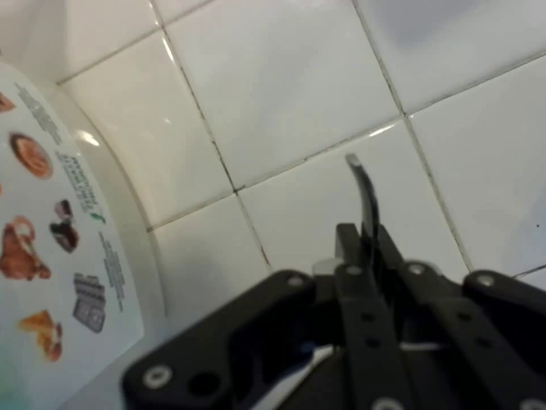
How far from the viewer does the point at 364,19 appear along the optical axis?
0.24m

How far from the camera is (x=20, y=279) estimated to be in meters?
0.15

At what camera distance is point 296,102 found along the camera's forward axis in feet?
0.83

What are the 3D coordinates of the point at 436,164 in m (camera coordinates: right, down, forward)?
(0.095, -0.023, 0.239)

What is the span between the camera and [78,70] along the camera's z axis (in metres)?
0.28

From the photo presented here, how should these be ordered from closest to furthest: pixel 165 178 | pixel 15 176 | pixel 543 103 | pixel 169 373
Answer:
pixel 169 373, pixel 15 176, pixel 543 103, pixel 165 178

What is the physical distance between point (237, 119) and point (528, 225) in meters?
0.18

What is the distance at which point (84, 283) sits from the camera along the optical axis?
189 millimetres

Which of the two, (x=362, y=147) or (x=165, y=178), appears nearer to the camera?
(x=362, y=147)

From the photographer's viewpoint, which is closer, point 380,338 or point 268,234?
point 380,338

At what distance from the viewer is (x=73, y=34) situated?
0.28 m

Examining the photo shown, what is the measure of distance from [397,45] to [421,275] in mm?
163

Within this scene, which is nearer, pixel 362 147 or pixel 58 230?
pixel 58 230

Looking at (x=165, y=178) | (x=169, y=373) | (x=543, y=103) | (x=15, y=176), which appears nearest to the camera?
(x=169, y=373)

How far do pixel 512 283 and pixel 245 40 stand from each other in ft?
0.67

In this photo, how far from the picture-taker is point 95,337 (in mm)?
188

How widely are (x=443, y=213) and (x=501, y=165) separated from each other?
41 millimetres

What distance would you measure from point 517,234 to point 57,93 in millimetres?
284

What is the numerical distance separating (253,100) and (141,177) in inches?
3.51

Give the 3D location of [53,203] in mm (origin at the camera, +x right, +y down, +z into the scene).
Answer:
(-96, -1, 187)

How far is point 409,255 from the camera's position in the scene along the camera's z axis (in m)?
0.25

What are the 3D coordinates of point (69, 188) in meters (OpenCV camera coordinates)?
(-0.096, -0.008, 0.201)

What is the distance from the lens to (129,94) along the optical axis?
0.27 metres
